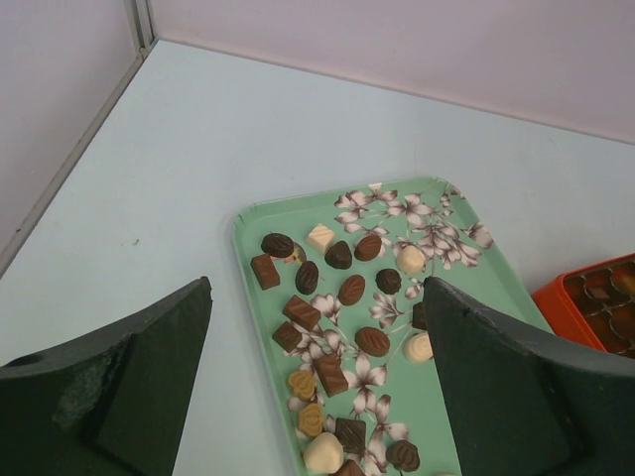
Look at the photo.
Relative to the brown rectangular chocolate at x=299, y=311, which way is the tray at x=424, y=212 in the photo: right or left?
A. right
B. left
A
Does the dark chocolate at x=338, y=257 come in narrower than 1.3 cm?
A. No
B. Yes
A
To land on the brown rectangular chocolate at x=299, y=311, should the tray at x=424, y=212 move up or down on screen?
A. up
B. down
B
